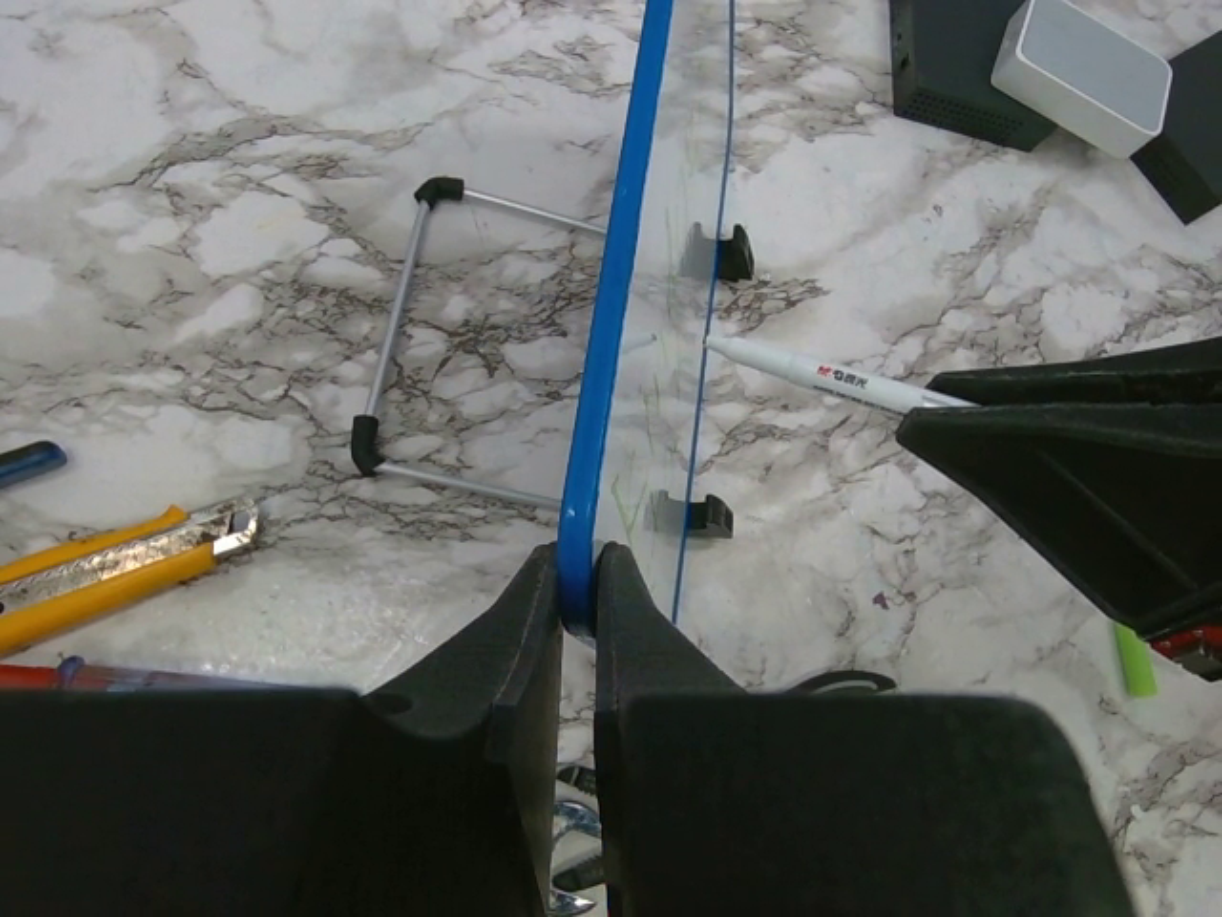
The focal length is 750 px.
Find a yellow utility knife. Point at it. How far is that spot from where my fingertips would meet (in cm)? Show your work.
Where the fingertips would meet: pixel (583, 563), depth ≈ 14.9 cm
Yellow utility knife: pixel (62, 587), depth ≈ 28.1 cm
Ahead = object depth - fingertip depth = 28.1 - 14.9 = 13.2 cm
Right of the fingertips ≈ -20.4 cm
Down from the fingertips ≈ 2.6 cm
Total distance = √(ahead² + right² + down²) = √(13.2² + (-20.4)² + 2.6²) = 24.4 cm
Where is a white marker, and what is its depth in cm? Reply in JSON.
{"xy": [884, 392], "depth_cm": 21.7}
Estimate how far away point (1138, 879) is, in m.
0.360
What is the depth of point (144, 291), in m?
0.327
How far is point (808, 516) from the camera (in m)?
0.372
